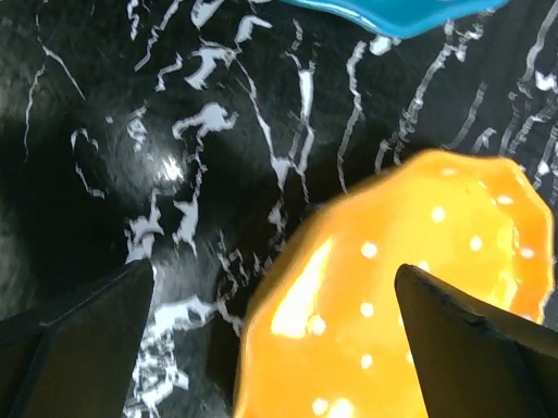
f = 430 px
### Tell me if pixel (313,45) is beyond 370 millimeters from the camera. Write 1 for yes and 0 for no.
0

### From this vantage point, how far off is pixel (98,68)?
132 millimeters

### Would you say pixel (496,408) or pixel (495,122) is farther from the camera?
pixel (495,122)

